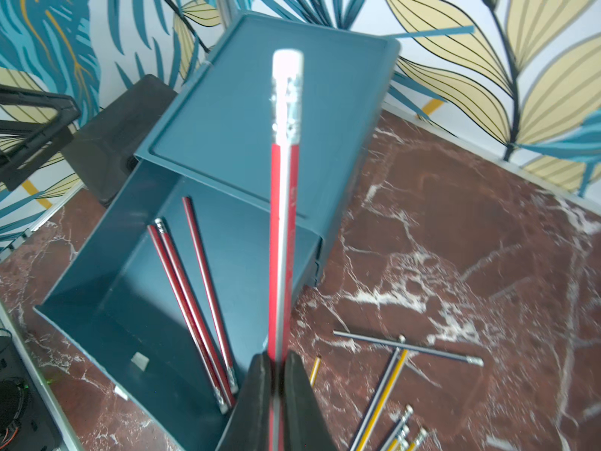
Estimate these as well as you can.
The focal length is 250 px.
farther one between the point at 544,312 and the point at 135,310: the point at 544,312
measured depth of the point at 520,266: 40 centimetres
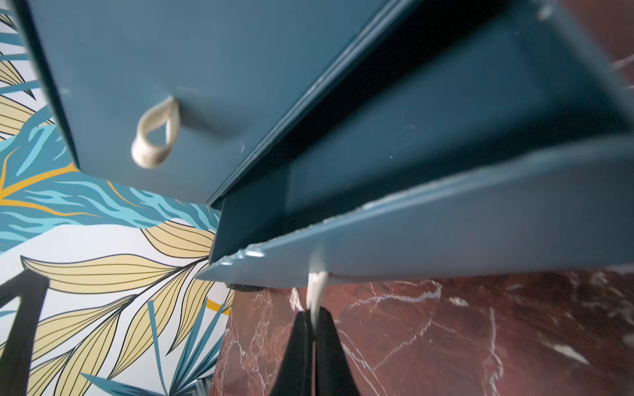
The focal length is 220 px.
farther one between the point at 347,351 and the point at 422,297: the point at 347,351
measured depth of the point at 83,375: 40 centimetres
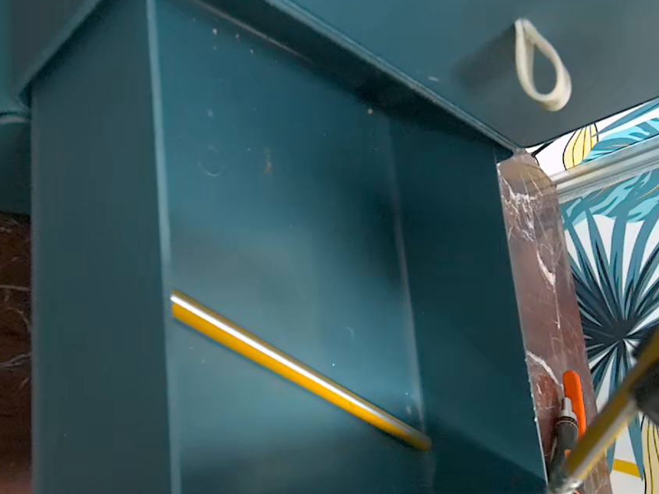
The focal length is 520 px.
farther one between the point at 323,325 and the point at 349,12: the point at 323,325
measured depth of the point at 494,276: 24 centimetres
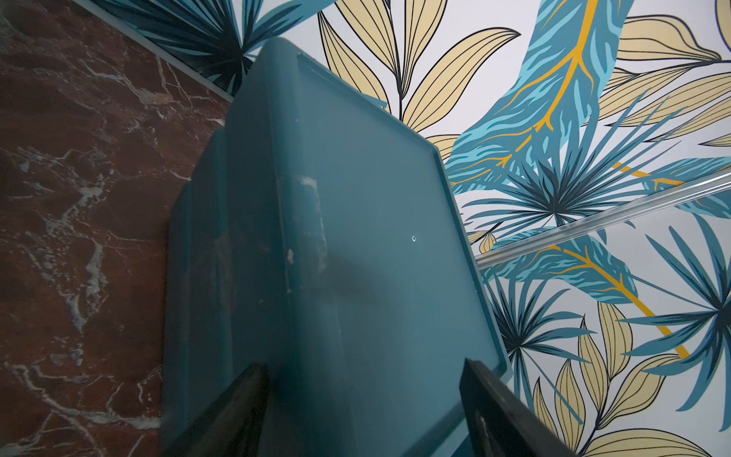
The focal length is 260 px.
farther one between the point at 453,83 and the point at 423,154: the point at 453,83
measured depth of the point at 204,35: 34 centimetres
